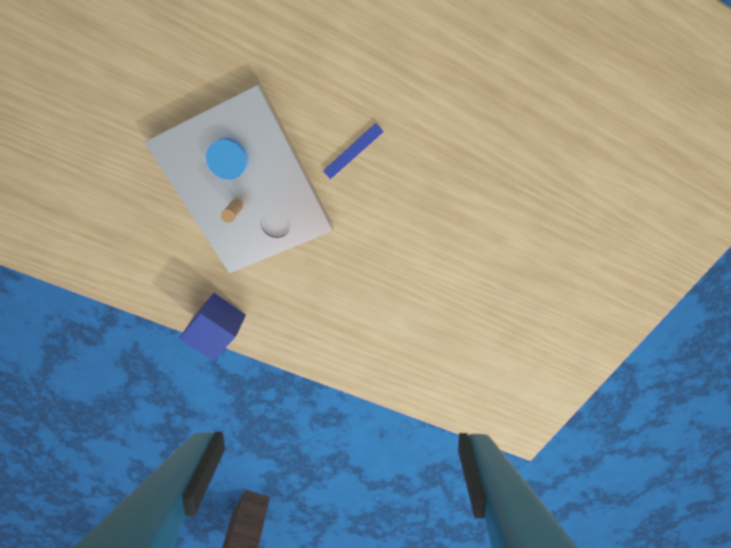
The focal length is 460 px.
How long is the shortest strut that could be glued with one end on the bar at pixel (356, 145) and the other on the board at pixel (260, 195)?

about 0.016 m

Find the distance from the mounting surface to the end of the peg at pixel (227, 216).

about 0.031 m

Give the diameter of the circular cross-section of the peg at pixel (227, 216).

about 0.013 m

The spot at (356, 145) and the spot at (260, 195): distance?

about 0.105 m

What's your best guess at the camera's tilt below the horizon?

about 62°

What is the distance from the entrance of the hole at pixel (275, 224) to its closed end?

about 0.005 m

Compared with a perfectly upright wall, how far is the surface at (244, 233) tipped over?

about 90°

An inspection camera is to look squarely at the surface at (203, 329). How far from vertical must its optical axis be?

about 0°

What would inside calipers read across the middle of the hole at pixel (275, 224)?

about 0.030 m

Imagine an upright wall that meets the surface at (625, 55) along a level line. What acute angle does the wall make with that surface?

about 90°

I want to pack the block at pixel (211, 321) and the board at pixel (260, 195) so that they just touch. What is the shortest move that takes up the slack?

about 0.040 m

